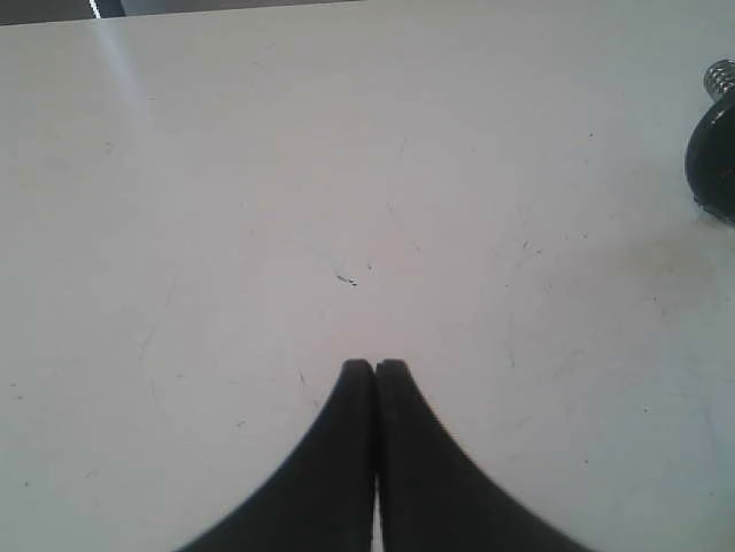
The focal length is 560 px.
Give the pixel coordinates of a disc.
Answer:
[717, 150]

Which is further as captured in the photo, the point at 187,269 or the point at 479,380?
the point at 187,269

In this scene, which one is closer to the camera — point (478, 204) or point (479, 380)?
point (479, 380)

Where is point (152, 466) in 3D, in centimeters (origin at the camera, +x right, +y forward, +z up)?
(-9.3, 24.9, -9.4)

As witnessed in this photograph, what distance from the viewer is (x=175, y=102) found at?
510mm

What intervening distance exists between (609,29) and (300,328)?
0.463 m

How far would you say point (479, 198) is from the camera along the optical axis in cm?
37.5

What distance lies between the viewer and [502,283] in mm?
316

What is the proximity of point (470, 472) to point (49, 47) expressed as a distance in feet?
2.323

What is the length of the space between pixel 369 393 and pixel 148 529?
17.9cm

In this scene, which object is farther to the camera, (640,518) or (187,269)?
(187,269)

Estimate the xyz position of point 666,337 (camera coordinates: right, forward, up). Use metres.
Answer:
(0.149, 0.282, -0.043)

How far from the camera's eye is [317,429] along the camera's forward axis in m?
0.086

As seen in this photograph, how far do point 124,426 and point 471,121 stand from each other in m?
0.327

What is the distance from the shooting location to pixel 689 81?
1.565 ft

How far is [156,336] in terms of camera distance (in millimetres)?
304

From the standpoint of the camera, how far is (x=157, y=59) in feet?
1.923

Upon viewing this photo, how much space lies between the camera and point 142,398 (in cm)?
27.5
